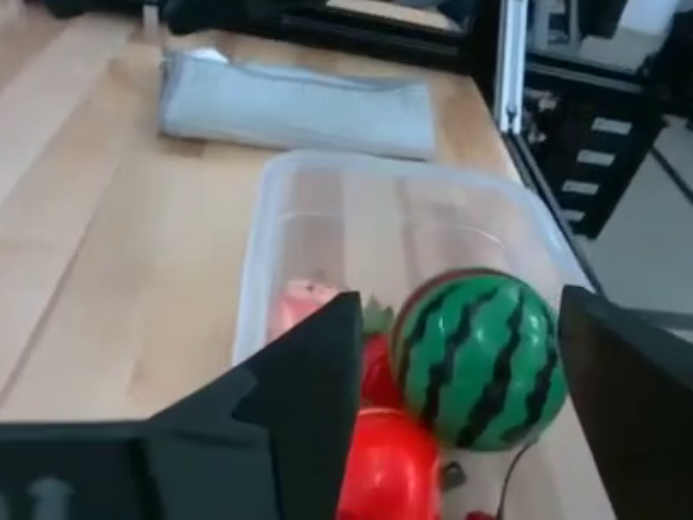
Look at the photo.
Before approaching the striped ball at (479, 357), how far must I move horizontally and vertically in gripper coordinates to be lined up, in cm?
1.2 centimetres right, then 4.6 centimetres down
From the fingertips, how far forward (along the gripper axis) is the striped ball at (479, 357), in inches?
roughly 2.1 inches
